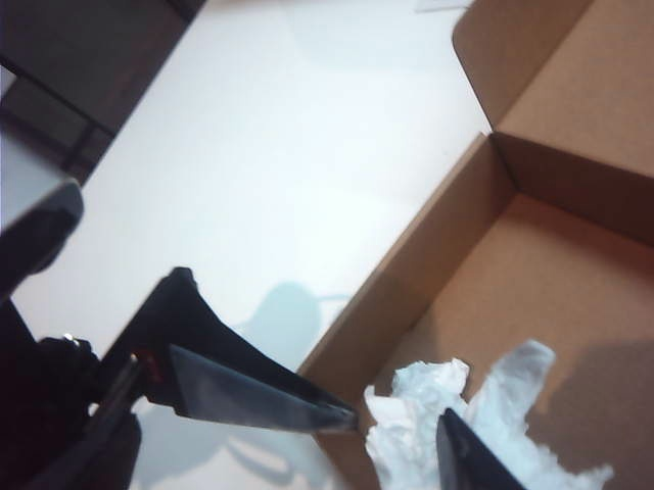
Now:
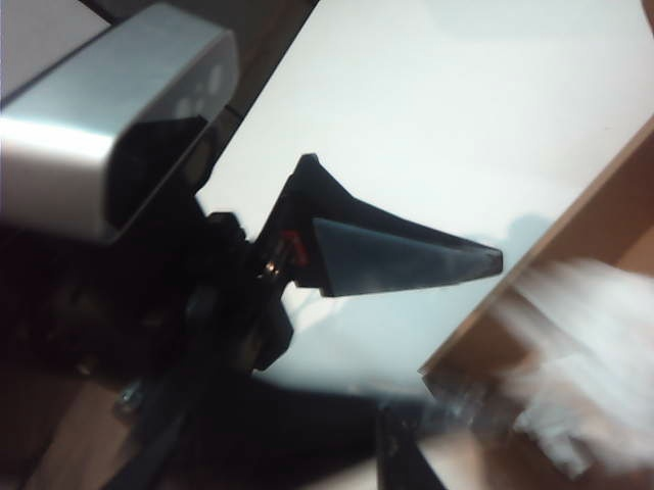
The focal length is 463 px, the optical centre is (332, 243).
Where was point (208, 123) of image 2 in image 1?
moved
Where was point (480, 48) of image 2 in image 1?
[323, 94]
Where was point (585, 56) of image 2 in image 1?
[405, 105]
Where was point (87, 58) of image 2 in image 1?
out of view
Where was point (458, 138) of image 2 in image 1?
[306, 176]
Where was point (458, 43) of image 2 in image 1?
[304, 89]
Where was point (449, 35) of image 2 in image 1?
[296, 81]
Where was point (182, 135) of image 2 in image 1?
moved
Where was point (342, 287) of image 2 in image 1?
moved
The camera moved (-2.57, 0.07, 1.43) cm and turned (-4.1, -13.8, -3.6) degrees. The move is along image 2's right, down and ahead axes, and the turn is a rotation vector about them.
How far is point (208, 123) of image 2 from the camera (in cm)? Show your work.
Match in image 1: it moved, so can't triangulate
Depth by eye ≈ 12.5 cm
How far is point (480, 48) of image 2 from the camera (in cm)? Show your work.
Match in image 1: (323, 94)
Lens distortion: small
Without the rotation = (323, 94) rotated by (4.1, 13.8, 3.6) degrees = (449, 55)
Shift in x = 449 − 480 = -31 px
Pixels from centre = 449 − 332 = 117 px
Depth = (focal length × move right − pixels from centre × move ahead) / shift = (463 × (-2.57) − 117 × 1.43) / (-31) = (-1189.91 − 167.31) / (-31) = -1357.22 / (-31) = 43.8 cm
